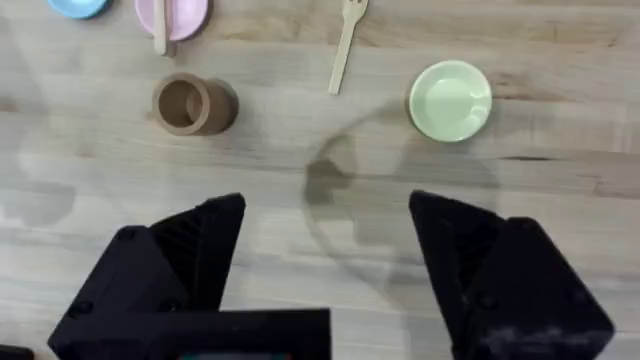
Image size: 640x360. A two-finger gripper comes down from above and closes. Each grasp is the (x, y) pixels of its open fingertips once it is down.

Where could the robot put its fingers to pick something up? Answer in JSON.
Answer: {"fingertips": [[191, 146], [202, 67]]}

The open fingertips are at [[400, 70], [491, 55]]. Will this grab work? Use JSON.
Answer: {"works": false, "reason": "slips"}

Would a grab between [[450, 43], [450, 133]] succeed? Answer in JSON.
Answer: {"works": false, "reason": "finger_hits_object"}

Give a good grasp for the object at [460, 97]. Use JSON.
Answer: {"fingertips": [[432, 60], [463, 143]]}

